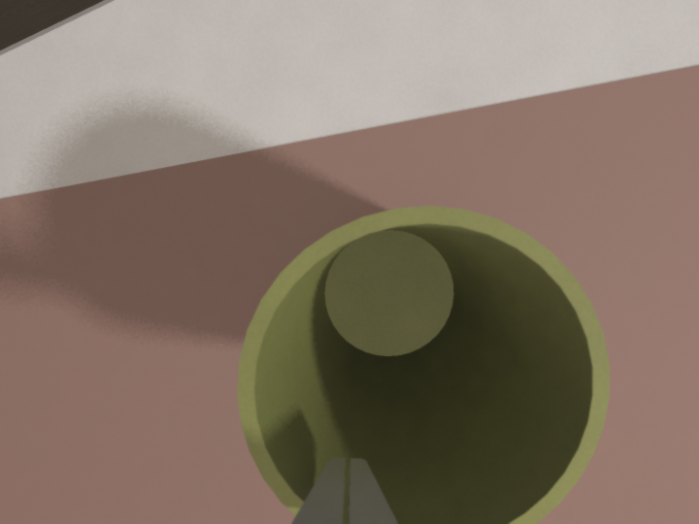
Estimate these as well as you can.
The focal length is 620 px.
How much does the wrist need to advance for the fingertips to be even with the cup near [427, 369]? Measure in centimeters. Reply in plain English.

Moving straight along its axis, the tool tip reaches the level of the cup near [427, 369] after 5.9 cm.

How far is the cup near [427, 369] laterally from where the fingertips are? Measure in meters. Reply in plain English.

Compared with the fingertips, the cup near [427, 369] sits off to the side by 0.022 m to the right.

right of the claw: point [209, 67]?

No.

